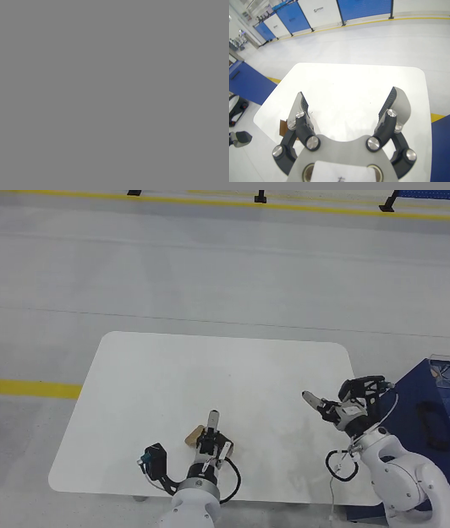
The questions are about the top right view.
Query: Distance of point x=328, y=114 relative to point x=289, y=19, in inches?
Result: 195.8 inches
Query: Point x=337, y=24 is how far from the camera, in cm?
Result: 306.8 centimeters
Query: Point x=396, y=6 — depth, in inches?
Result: 80.5 inches
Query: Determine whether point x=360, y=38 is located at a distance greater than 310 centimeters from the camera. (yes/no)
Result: no
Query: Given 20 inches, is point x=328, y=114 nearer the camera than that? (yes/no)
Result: yes
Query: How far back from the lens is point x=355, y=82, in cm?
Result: 49.4 centimeters
